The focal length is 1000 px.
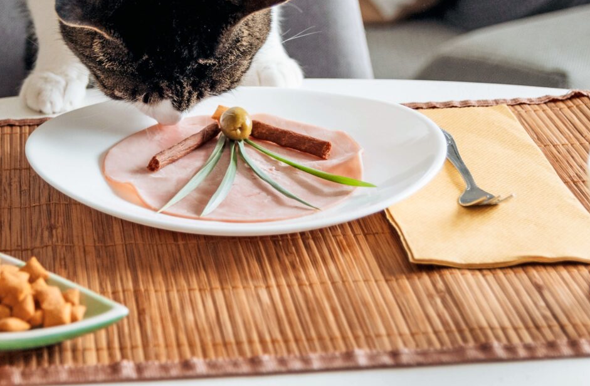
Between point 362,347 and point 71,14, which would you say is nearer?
point 362,347

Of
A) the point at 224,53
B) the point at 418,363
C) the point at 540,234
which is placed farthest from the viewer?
the point at 224,53

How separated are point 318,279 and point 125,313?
17 cm

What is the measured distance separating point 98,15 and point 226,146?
174mm

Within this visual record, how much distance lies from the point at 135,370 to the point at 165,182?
24 centimetres

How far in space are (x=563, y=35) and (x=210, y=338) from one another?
1.22 m

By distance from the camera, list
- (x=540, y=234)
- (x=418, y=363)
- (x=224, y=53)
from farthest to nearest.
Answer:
(x=224, y=53) → (x=540, y=234) → (x=418, y=363)

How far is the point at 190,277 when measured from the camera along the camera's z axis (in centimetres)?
75

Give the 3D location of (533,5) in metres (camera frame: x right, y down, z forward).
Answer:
(0.48, -0.38, 2.07)

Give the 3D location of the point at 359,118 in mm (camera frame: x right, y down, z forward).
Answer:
(61, -72, 973)

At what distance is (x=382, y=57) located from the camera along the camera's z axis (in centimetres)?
209

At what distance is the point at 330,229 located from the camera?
32.9 inches

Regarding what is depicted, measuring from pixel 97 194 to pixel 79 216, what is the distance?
1.3 inches

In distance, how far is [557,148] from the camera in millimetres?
1000

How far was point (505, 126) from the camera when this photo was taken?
3.36 ft

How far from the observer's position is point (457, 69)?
1.75 meters

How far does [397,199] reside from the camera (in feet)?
2.58

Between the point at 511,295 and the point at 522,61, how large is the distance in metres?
0.97

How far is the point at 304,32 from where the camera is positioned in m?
1.43

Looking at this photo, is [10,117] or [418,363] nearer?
[418,363]

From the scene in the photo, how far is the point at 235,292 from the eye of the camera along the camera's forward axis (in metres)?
0.74

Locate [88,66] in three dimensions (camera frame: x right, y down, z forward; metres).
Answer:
(-0.22, -0.14, 1.07)
